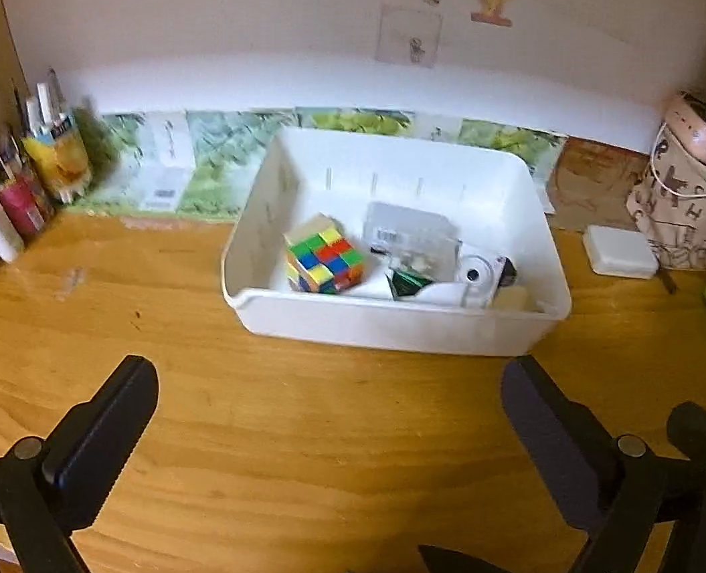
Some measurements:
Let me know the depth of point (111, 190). Approx. 50.9 centimetres.
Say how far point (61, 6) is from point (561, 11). Approx. 61.9 centimetres.
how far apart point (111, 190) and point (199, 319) Approx. 27.9 centimetres.
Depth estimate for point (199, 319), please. Approx. 39.7 centimetres.
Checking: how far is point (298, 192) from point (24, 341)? Approx. 39.1 centimetres.
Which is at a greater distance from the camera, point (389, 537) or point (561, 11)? Point (561, 11).
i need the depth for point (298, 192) Approx. 51.6 centimetres.
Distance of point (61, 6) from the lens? Approx. 33.1 centimetres.
